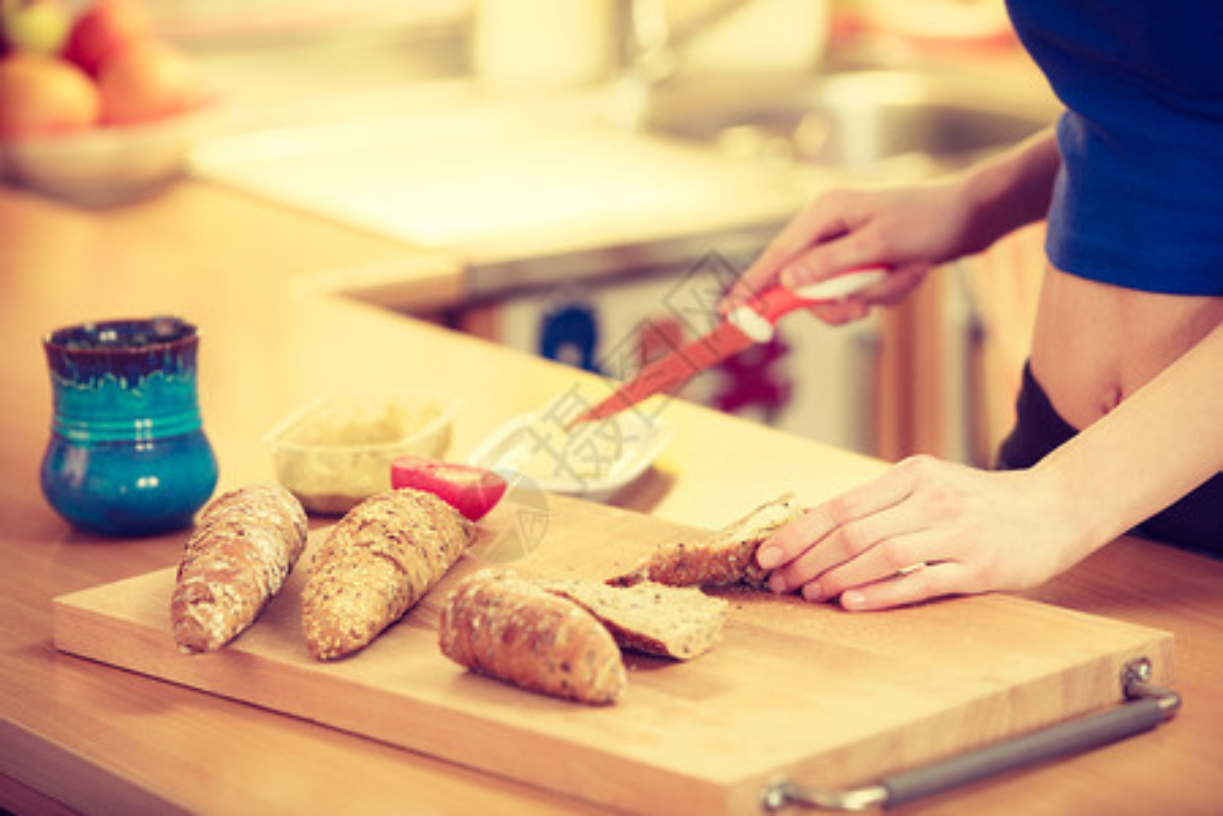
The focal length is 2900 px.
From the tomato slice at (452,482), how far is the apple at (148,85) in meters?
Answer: 0.97 metres
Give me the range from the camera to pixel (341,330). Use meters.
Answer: 1.81 metres
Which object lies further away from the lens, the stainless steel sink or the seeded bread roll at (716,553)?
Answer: the stainless steel sink
